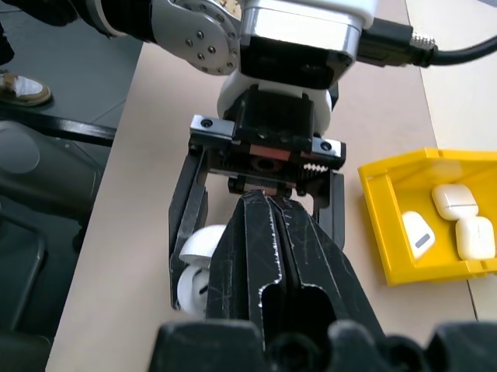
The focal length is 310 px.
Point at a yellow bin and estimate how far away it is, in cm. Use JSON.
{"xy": [399, 182], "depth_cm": 32.9}
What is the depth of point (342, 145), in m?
0.147
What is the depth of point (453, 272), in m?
0.254
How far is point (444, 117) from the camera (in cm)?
43.1
